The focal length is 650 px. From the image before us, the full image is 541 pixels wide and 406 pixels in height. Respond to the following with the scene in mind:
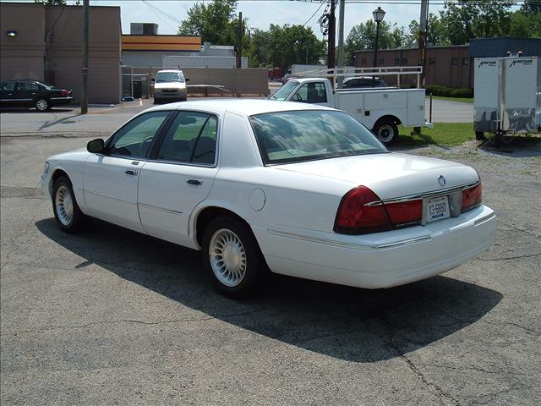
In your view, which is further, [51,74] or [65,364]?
[51,74]

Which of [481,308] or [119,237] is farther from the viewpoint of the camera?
[119,237]

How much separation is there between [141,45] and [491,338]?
61064 millimetres

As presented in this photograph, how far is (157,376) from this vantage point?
4141 mm

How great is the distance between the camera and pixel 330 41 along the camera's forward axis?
33156 millimetres

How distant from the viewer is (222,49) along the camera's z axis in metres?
71.8

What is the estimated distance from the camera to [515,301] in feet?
17.0

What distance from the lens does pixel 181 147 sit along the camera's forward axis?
5.93 metres

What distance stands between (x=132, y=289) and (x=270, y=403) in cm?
245

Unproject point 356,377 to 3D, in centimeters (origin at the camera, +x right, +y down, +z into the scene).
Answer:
(52, 106, 394)

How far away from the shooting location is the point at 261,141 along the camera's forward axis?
5.28 meters

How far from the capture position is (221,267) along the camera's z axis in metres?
5.39

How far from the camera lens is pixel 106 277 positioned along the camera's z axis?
20.1 feet

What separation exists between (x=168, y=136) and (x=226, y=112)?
778mm

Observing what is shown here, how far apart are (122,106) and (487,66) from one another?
26209mm

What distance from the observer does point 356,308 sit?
5.08m

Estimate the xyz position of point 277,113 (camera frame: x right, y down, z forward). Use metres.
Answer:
(0.06, -0.79, 5.70)

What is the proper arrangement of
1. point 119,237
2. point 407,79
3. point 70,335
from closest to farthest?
point 70,335, point 119,237, point 407,79

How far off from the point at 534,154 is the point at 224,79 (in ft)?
126

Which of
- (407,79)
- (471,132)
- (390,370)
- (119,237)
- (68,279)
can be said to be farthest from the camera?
(407,79)

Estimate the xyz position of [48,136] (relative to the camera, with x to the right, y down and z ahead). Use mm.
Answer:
(-6642, -1986, 19344)

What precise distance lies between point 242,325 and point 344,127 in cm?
212
